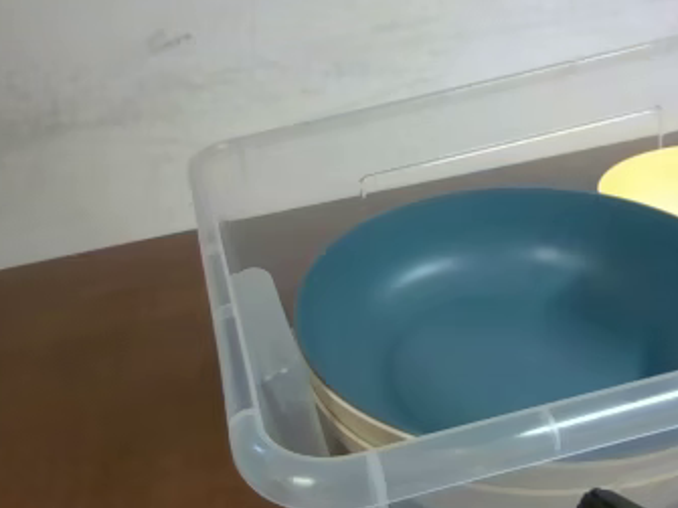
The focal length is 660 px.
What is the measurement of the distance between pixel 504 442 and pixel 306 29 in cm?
47.7

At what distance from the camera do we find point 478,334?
36.5 centimetres

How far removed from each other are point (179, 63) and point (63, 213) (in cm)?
17.8

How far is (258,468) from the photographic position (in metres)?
0.16

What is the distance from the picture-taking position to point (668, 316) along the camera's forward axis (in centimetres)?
34.4

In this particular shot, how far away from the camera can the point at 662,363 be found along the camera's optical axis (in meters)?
0.33

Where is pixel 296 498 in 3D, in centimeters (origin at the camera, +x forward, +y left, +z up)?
(16.2, 1.1, -6.2)

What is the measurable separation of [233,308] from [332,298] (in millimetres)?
128

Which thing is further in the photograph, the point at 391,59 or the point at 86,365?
the point at 391,59

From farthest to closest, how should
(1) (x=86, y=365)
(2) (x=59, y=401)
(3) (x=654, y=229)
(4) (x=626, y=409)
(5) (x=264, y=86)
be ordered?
(5) (x=264, y=86)
(1) (x=86, y=365)
(2) (x=59, y=401)
(3) (x=654, y=229)
(4) (x=626, y=409)

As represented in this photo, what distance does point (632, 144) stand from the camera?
1.468 ft

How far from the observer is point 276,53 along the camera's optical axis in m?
0.57

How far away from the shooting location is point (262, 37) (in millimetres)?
564

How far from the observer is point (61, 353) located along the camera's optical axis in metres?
0.46

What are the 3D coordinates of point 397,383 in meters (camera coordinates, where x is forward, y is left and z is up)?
(0.334, -0.029, -0.066)

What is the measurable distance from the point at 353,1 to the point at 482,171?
0.22 m

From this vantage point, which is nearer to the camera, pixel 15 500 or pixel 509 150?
pixel 15 500

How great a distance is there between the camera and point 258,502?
31.4 centimetres

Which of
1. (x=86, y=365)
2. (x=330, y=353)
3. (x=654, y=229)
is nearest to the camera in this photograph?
(x=330, y=353)

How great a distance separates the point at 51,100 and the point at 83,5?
8.5cm

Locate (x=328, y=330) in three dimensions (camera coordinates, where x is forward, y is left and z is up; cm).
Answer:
(32.7, 0.6, -3.8)

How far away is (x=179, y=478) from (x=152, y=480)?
0.01 meters

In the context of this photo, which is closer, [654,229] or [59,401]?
[654,229]
